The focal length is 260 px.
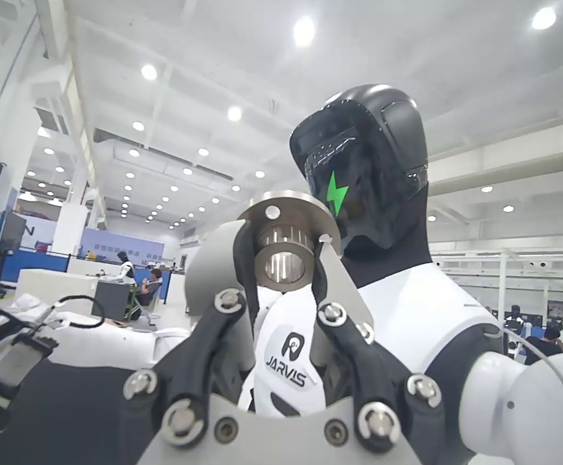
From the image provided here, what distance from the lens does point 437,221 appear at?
722.0 centimetres

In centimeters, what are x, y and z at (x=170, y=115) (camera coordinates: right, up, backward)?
(-242.3, 254.6, -571.9)

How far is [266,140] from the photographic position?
5.984 m

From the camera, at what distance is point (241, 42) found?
3964mm

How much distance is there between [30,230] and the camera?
18.508 feet

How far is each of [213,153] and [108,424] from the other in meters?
6.737

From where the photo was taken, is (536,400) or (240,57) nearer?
(536,400)

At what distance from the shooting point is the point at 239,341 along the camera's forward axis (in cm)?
8.8

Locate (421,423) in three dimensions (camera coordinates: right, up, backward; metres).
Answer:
(0.036, -0.048, -0.061)

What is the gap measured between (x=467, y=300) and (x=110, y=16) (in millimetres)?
5665

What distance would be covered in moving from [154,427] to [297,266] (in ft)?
0.302

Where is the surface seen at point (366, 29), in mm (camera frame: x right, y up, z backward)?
(1123, 2692, -3476)

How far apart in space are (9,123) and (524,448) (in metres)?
6.495

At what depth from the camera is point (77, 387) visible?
0.644m

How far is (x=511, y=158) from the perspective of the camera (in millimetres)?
4214

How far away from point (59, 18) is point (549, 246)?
1043.8cm

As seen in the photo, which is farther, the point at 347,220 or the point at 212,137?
the point at 212,137

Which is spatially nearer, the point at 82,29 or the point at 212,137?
the point at 82,29

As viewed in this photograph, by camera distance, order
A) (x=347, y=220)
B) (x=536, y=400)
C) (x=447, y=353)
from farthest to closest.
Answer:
(x=347, y=220)
(x=447, y=353)
(x=536, y=400)

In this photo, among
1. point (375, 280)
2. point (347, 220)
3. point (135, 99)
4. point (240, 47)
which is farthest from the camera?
point (135, 99)

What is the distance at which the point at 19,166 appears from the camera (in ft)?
14.368

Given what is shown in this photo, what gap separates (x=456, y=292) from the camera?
0.957 feet

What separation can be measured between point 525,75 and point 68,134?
8410mm
